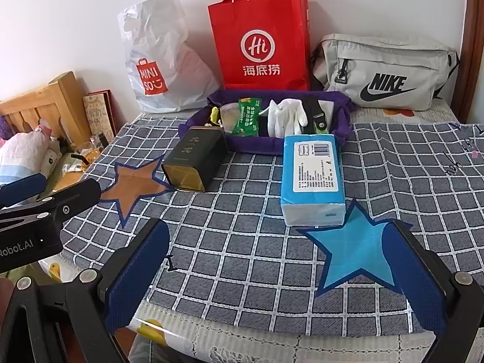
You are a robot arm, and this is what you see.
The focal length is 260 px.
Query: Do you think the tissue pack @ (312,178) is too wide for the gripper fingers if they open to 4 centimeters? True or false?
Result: true
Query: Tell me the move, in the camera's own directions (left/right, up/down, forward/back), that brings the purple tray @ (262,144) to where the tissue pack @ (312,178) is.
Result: 7.9 centimeters right; 5.0 centimeters down; 12.6 centimeters back
